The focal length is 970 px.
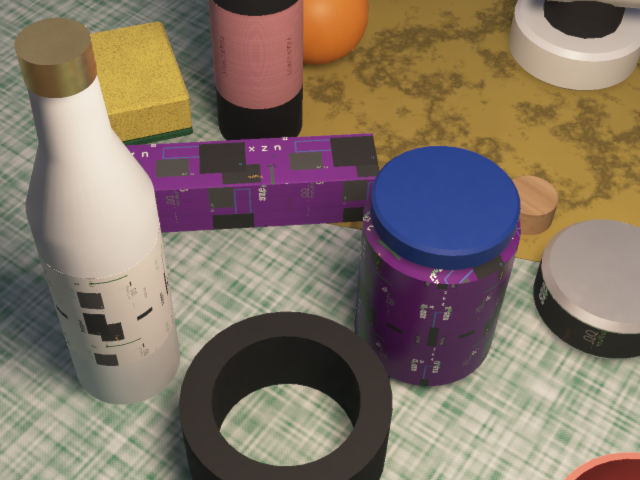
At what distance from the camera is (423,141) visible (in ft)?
2.25

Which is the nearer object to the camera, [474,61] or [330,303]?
[330,303]

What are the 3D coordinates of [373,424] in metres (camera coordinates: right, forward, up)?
(0.027, 0.487, -0.092)

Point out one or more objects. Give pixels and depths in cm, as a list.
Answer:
- box (260, 181): 60.2 cm
- sponge (142, 84): 66.7 cm

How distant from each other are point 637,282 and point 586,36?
224mm

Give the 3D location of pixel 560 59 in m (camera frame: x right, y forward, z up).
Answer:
(0.174, 0.703, 0.130)

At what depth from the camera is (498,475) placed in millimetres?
523

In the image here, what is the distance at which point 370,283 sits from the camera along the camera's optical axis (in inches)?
20.21

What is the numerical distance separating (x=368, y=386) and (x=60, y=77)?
222 mm

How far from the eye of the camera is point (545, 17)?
0.72 m

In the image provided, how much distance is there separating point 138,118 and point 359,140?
153mm

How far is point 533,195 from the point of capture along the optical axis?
0.63 m

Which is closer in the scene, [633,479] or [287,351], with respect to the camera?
[633,479]

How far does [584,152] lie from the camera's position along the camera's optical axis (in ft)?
2.24

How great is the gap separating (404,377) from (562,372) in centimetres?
9.5

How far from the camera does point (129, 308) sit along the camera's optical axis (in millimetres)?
483

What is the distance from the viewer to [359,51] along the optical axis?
0.75 metres

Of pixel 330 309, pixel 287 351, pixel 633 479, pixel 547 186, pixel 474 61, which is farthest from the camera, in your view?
pixel 474 61
